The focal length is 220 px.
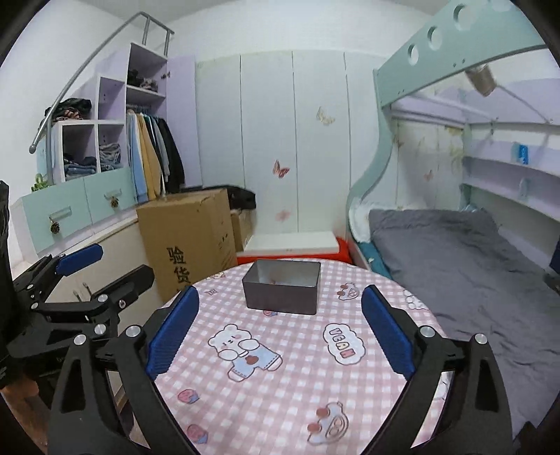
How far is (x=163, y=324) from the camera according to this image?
0.250 feet

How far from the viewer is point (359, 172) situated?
148.8cm

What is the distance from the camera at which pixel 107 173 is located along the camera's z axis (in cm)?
85.4

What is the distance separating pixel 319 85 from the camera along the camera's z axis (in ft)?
4.265

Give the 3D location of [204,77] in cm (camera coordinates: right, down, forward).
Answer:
(-57.8, -117.3, 132.1)

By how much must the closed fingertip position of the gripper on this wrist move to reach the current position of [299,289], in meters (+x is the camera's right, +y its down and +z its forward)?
(0.035, 0.072, 0.241)

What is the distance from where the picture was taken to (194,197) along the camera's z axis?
3.407 ft

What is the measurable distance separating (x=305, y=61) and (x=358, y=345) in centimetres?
170.5

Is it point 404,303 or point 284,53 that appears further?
point 284,53

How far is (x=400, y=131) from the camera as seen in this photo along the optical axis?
134.1cm

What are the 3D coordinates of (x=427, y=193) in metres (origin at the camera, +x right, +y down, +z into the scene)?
(1.222, -0.289, 1.461)

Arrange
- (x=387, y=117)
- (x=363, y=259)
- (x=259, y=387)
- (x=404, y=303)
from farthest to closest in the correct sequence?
(x=387, y=117) → (x=363, y=259) → (x=404, y=303) → (x=259, y=387)

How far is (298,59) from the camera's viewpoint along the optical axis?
1240mm

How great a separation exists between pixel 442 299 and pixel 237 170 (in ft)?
4.904

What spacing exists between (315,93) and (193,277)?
4.740 feet

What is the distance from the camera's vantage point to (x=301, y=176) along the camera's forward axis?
1.541 m

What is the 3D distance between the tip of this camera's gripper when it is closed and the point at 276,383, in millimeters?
215

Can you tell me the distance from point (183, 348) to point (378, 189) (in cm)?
159.3

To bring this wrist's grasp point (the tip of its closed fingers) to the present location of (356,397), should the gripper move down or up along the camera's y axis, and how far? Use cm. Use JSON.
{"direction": "down", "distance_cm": 18.6}

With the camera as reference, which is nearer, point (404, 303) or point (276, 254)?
point (404, 303)

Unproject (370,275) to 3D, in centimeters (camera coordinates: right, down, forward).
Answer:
(22.3, 11.5, 49.0)

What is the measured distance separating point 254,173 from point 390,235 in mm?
1027

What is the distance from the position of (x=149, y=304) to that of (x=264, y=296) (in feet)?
3.422

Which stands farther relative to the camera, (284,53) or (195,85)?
(195,85)

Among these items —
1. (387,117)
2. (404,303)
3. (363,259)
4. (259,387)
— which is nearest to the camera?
(259,387)

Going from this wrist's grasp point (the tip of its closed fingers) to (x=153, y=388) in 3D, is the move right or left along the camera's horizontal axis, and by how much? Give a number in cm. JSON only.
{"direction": "left", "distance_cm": 3.9}

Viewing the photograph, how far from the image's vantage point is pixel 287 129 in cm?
143.5
